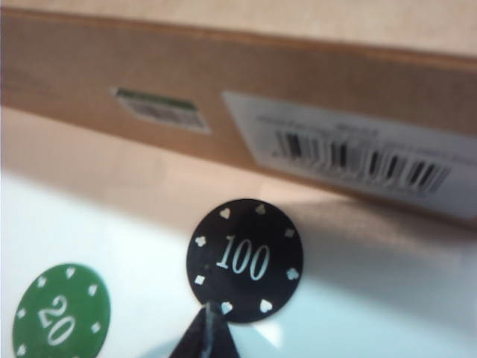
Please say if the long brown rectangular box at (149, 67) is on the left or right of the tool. left
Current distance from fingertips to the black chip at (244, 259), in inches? 0.8
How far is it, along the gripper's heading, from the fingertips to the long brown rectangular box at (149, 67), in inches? 0.5
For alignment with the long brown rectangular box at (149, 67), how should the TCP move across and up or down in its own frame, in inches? 0.5 to the left; 2.5 up
